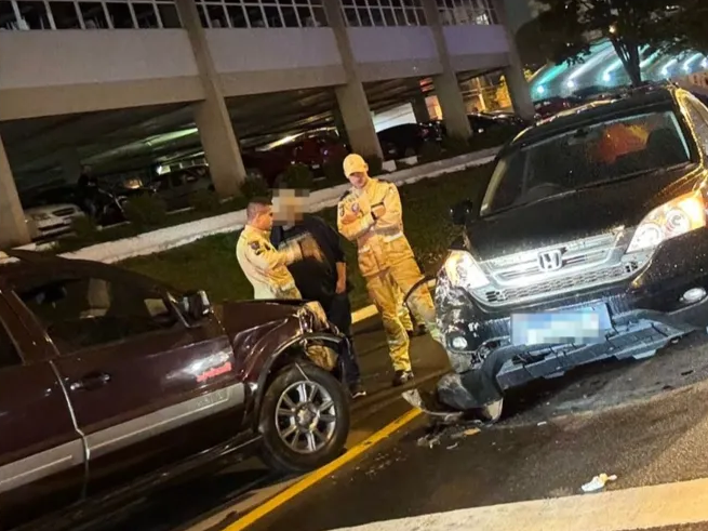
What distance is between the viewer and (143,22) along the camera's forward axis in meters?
20.0

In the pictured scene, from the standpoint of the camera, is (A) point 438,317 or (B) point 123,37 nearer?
(A) point 438,317

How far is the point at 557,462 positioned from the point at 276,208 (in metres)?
3.24

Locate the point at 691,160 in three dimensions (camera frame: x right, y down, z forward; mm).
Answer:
(2000, -622, 5290)

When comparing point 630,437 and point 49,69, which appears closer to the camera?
point 630,437

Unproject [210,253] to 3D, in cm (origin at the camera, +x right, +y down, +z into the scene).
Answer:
(-207, -17, 1326)

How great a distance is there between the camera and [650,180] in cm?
511

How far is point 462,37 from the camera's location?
27.4m

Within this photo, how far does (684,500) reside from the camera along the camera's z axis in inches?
141

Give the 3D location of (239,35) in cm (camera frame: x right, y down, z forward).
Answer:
(-253, -509, 2026)

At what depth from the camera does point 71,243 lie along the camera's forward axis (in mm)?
13434

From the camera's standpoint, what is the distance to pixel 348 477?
16.4 feet

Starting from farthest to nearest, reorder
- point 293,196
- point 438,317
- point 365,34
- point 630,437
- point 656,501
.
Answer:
point 365,34 > point 293,196 > point 438,317 > point 630,437 > point 656,501

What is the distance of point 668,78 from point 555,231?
86.7 feet

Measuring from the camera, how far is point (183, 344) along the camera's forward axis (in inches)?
191

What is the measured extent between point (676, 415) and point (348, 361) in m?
2.30

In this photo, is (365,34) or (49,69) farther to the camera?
(365,34)

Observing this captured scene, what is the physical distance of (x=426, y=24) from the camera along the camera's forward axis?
2605 cm

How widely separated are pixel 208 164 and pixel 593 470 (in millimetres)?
17610

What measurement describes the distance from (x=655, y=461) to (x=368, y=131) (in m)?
19.4

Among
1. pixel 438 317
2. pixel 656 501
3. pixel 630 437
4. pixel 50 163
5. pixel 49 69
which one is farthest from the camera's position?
pixel 50 163

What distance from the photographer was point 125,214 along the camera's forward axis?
14756 millimetres

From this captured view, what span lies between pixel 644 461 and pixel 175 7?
17.2 m
